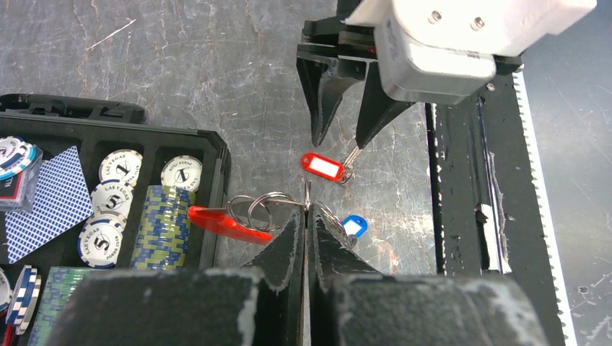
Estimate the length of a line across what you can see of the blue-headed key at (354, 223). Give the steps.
True size ≈ 2.4 cm
Edges: (351, 214), (360, 236)
Apparent size = √((360 - 351)² + (236 - 214)²) = 24 px
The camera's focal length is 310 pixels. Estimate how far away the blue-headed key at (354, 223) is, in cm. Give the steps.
Depth = focal length × true size / apparent size = 310 × 2.4 / 24 = 31.0 cm
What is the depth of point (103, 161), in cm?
27.4
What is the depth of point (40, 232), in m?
0.23
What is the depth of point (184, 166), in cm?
28.8
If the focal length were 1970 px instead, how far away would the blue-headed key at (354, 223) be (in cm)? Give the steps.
Depth = focal length × true size / apparent size = 1970 × 2.4 / 24 = 197.0 cm
